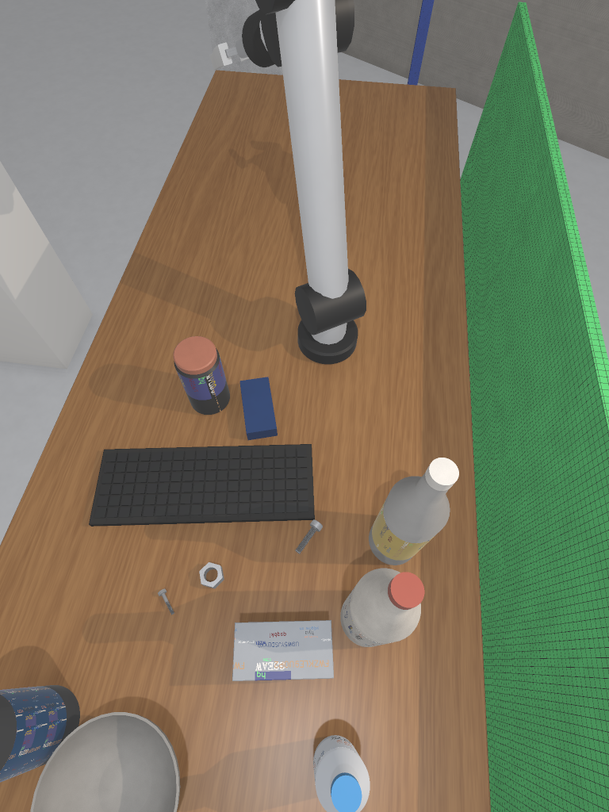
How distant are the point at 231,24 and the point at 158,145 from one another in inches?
29.83

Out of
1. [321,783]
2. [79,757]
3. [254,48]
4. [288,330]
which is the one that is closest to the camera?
[321,783]

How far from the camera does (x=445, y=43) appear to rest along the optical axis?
2.679 m

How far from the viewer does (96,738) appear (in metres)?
0.575

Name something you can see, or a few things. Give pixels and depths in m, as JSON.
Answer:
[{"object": "nut", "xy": [204, 572], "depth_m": 0.684}]

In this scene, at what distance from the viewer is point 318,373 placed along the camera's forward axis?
0.878m

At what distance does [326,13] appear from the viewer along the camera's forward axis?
0.511m

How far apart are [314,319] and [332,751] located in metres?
0.596

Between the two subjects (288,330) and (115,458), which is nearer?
(115,458)

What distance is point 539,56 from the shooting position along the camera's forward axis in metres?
2.433

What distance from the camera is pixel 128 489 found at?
2.443 feet

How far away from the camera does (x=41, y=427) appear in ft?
5.628

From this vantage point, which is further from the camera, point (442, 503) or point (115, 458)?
point (115, 458)

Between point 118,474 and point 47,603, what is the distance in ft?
0.689

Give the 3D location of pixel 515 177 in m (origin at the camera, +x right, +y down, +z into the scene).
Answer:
(0.490, -0.533, 1.063)

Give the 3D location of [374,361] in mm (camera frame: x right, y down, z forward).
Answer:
(137, -88, 892)

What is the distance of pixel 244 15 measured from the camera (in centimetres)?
203.8

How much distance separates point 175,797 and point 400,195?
47.94 inches
